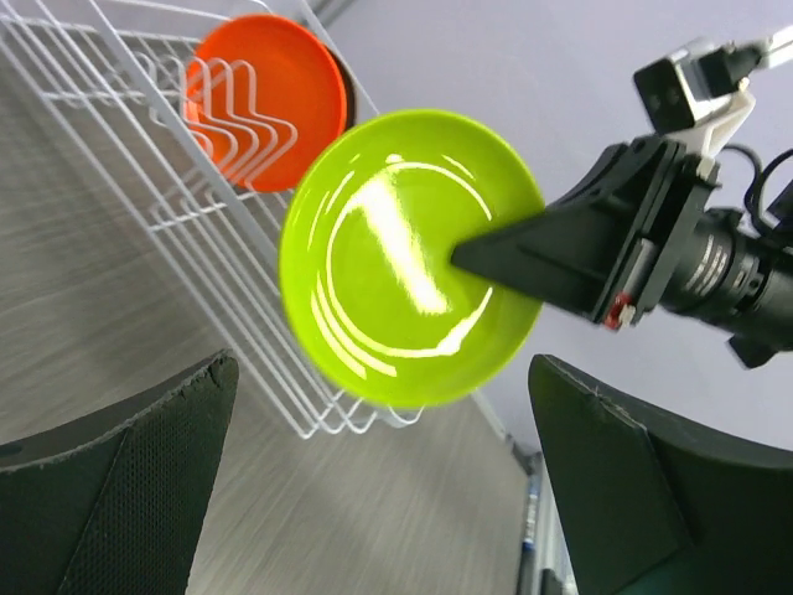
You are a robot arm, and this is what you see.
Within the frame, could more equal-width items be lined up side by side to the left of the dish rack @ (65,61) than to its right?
no
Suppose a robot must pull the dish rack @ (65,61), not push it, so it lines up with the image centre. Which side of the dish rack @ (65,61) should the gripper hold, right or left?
right
